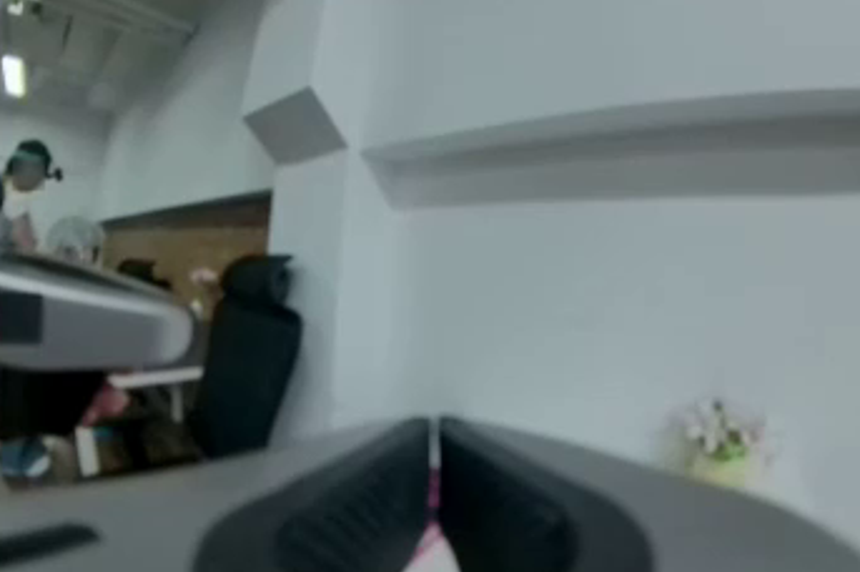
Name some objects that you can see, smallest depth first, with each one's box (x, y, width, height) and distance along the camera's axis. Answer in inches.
- flower pot: [687, 454, 75, 35]; 19.3 in
- black office chair: [113, 256, 190, 213]; 38.7 in

